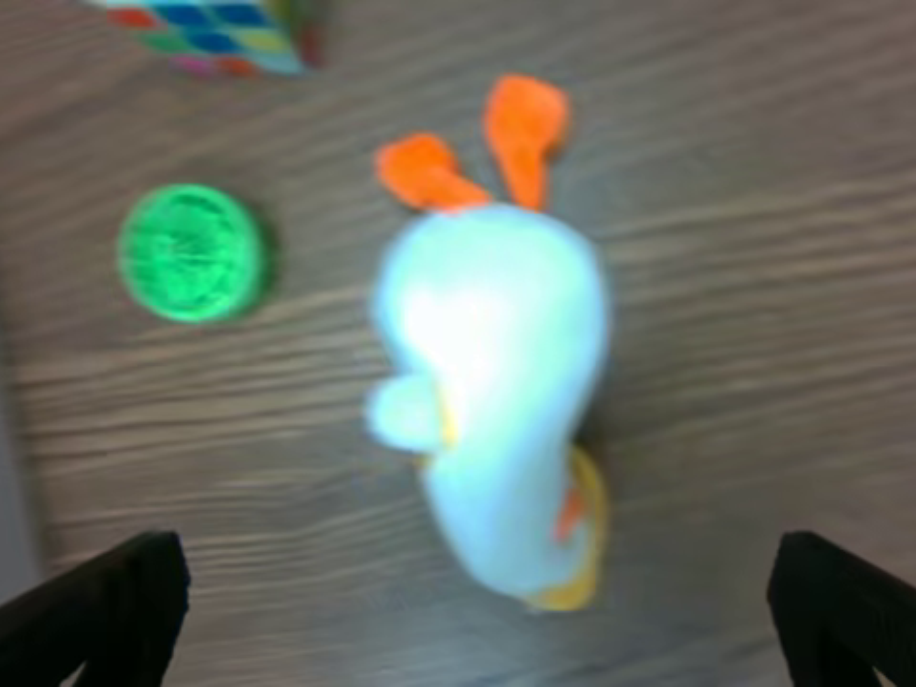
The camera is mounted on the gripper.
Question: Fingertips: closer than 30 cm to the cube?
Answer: Yes

